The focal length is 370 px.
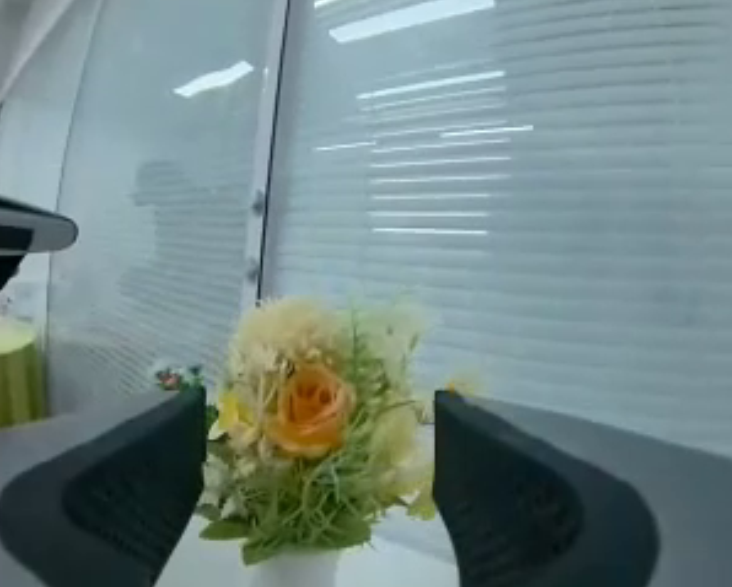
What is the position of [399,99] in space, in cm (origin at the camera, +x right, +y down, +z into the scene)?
(4.4, -22.6, 39.8)

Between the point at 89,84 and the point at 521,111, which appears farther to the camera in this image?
the point at 89,84

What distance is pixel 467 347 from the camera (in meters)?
0.39

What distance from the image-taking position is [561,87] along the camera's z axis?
1.015 ft

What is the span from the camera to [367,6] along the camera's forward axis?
1.327ft

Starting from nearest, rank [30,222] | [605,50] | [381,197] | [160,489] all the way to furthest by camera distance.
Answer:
[160,489] < [30,222] < [605,50] < [381,197]

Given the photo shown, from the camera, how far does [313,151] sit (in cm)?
46.8

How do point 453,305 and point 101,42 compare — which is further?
point 101,42

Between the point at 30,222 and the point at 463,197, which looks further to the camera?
the point at 463,197

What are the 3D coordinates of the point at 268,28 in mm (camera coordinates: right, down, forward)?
(-155, -433, 493)

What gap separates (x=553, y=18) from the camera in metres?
0.30

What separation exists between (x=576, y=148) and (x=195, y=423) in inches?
14.47

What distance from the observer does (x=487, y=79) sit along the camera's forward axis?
13.55 inches

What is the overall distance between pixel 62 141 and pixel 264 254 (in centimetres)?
108.6

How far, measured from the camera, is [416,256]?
408 mm

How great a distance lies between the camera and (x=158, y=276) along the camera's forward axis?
0.67m

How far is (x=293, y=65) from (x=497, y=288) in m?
0.42

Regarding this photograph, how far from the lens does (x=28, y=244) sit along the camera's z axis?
0.22 meters

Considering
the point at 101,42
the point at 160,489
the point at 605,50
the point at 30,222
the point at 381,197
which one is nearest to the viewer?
the point at 160,489

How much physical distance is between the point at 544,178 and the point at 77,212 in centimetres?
115.7

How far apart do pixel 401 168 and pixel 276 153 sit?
20.3 centimetres

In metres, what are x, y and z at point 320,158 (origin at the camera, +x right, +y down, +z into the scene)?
(-0.059, -0.177, 0.463)

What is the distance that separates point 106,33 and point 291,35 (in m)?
0.88
